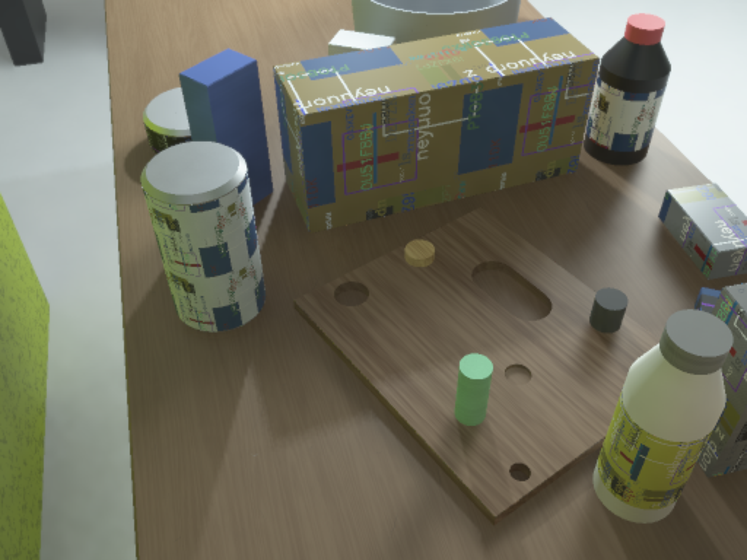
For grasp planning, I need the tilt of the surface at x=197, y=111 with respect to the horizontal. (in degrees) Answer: 90 deg
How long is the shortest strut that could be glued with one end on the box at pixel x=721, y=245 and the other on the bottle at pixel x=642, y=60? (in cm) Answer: 7.4 cm
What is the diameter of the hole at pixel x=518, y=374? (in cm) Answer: 1.8 cm
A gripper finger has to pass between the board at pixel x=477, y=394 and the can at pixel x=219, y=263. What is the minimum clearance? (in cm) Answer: 2.1 cm
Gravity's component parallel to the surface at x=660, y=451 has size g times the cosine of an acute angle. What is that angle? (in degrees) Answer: 0 deg
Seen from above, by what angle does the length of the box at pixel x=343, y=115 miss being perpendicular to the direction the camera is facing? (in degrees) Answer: 19 deg
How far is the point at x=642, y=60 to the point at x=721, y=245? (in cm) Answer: 17.0 cm
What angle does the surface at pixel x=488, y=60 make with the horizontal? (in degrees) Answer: 0 deg
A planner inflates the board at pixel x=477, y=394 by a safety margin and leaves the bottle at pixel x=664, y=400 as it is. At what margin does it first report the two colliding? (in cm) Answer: 0.6 cm
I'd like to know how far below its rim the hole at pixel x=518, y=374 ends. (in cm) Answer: 0.3 cm
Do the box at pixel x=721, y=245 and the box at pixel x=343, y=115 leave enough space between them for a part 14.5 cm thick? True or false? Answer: false
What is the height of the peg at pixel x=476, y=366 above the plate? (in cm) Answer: 4.5 cm
